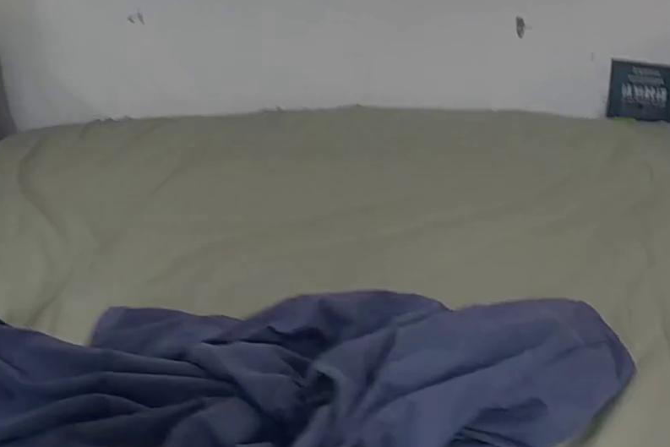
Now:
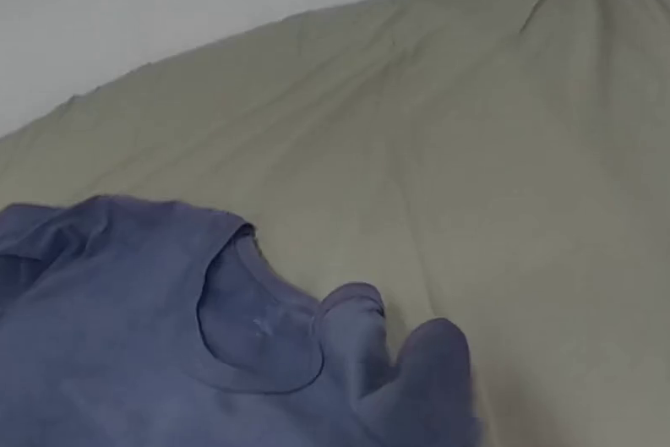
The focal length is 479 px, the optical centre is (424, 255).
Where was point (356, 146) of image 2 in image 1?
[618, 282]
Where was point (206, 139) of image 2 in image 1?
[459, 219]
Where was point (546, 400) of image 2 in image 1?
out of view
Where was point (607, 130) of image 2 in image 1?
out of view
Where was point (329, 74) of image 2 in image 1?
[575, 195]
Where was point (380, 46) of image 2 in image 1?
[616, 181]
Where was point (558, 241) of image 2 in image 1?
out of view
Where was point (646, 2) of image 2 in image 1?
out of view
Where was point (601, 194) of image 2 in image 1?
out of view
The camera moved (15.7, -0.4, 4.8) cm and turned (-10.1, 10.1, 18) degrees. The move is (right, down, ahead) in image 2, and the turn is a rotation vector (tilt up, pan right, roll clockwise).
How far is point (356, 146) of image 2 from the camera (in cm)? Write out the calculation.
Match in image 1: (618, 282)
Lens distortion: too large to triangulate
Depth by eye: about 41.4 cm
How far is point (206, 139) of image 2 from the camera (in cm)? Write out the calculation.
Match in image 1: (459, 219)
Lens distortion: too large to triangulate
Depth by eye: about 48.7 cm
